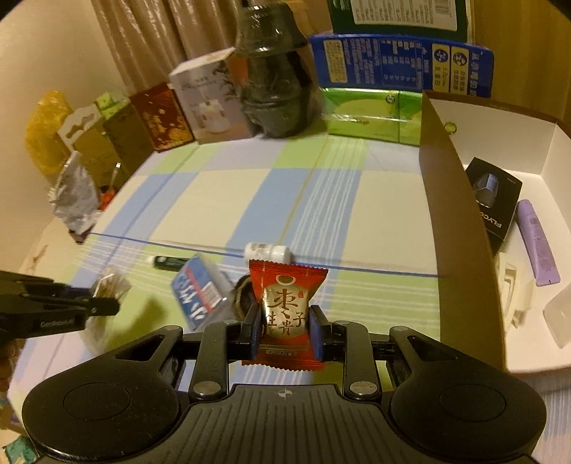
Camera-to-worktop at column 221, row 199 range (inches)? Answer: Approximately 15.9 inches.
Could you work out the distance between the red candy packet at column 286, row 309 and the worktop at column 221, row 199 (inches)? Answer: My estimate is 12.0 inches.
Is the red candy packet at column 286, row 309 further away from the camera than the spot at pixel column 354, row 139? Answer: No
